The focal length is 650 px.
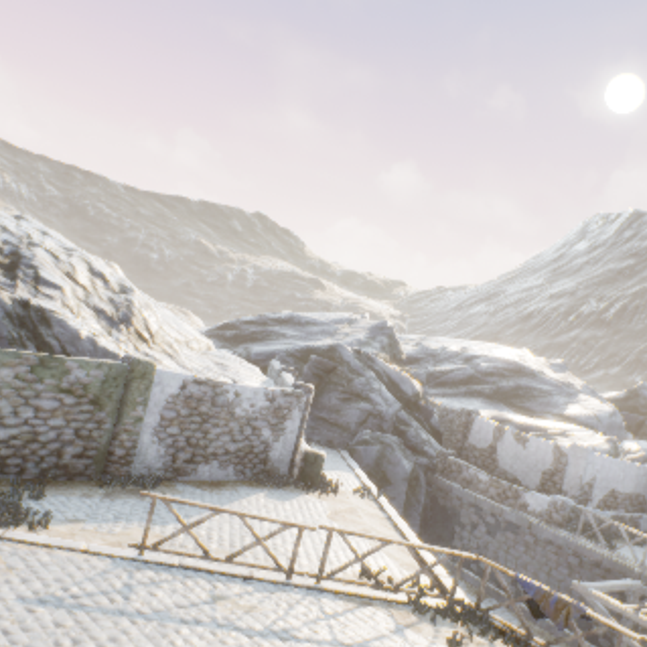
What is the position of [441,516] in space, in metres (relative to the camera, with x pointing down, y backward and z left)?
(8.51, -27.67, -5.22)

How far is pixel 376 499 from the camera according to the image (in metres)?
21.1

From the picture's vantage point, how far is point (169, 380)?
57.9 feet

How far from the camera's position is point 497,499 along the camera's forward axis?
25808mm

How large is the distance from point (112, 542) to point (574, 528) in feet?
56.9

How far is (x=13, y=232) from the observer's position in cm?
2632

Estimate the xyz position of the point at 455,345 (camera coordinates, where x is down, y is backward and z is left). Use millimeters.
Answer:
(1720, -44235, -9253)

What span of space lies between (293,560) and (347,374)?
1837cm

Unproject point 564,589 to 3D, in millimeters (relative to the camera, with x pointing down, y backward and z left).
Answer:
(9520, -22115, -8631)

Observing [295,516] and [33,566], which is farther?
[295,516]

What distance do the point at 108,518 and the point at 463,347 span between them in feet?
110

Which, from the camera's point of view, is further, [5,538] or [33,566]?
[5,538]

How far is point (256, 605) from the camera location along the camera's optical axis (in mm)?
11511

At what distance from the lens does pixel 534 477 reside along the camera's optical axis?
25712mm

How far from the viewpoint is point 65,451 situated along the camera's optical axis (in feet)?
52.7

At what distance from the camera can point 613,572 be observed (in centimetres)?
2103

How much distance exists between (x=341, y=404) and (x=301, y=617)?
61.6ft

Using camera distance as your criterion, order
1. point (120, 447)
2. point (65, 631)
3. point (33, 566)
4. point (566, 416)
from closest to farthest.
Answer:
point (65, 631), point (33, 566), point (120, 447), point (566, 416)

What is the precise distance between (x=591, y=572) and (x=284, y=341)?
2095cm

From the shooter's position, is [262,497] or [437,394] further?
[437,394]

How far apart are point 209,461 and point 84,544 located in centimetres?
664

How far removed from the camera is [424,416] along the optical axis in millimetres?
31342

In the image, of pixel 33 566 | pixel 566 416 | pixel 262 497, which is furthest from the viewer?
pixel 566 416
